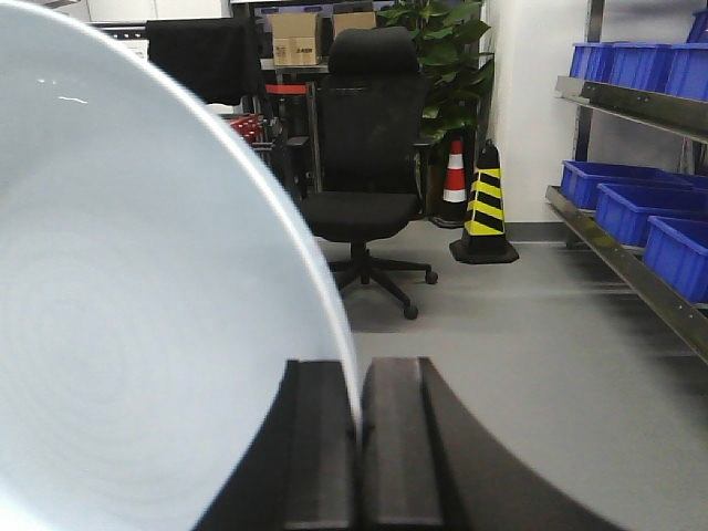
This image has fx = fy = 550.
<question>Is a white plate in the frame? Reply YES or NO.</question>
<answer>YES</answer>
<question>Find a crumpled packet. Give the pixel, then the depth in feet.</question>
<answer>Can't see any crumpled packet</answer>
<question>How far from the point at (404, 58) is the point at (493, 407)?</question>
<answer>About 4.7 feet</answer>
